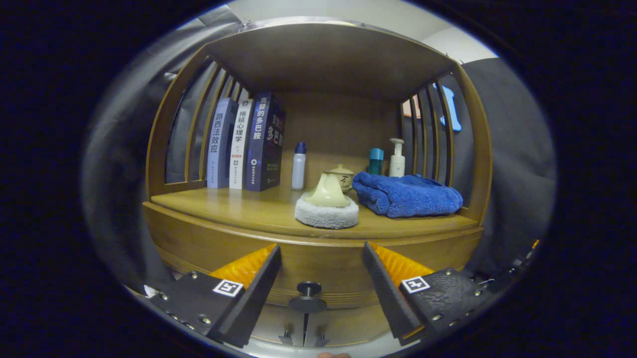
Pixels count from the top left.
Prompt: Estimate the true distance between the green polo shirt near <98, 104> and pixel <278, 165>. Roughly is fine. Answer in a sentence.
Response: I can't spot any green polo shirt.

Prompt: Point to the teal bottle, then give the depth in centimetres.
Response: <376, 161>, 42 centimeters

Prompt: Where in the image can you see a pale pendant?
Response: This photo doesn't show any pale pendant.

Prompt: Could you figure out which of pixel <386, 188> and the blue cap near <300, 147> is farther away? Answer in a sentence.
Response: The blue cap near <300, 147> is the more distant one.

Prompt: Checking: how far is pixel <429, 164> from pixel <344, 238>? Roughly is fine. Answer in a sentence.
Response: It's about 34 centimeters.

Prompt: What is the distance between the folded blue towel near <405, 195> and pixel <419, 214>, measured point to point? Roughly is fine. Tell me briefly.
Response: Best guess: 4 centimeters.

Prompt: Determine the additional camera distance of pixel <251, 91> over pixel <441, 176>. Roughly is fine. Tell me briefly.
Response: 14 centimeters behind.

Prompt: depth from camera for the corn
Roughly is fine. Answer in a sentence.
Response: The camera can't see the corn from here.

